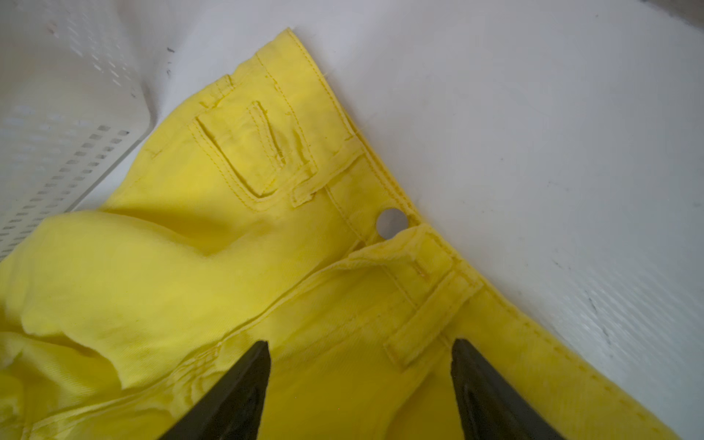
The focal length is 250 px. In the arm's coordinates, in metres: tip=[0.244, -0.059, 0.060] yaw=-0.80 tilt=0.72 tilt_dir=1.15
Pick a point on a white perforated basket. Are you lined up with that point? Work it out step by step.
White perforated basket: at (74, 113)
Going straight down, the gripper lands at: (378, 334)
Offset right in the picture ≈ -0.205 m
Offset up in the picture ≈ 0.129 m
Picture right, in the arm's axes = (cos(yaw), sin(yaw)) = (cos(-0.80), sin(-0.80)) = (0.697, -0.717)
Picture up, in the arm's axes = (-sin(yaw), cos(yaw)) = (0.717, 0.697)
Move = offset right × picture right + offset up × picture up = -0.205 × (0.697, -0.717) + 0.129 × (0.717, 0.697) = (-0.050, 0.237) m
New position = tip + move = (0.244, -0.059) + (-0.050, 0.237) = (0.194, 0.178) m
Length of the move = √((-0.050)² + 0.237²) = 0.242 m
Lined up (within 0.02 m)? 0.242 ≥ 0.02, so no
